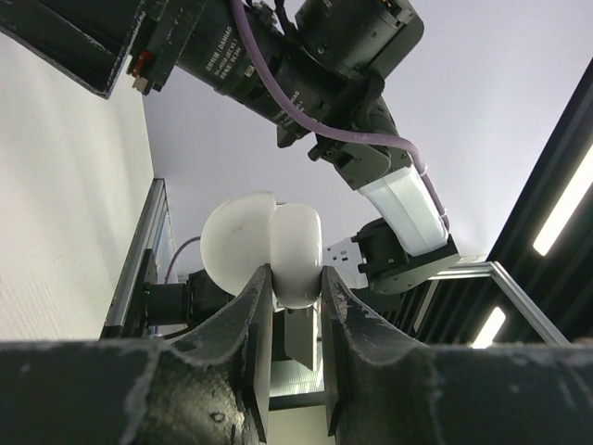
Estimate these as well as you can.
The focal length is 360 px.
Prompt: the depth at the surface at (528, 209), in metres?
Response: 2.223 m

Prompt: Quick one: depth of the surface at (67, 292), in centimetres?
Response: 31.6 cm

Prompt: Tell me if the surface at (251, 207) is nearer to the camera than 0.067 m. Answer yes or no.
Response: no

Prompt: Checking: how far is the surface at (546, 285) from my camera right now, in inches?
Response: 81.2 in

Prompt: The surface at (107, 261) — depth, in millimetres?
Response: 421 mm

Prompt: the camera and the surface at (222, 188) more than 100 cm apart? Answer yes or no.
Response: no

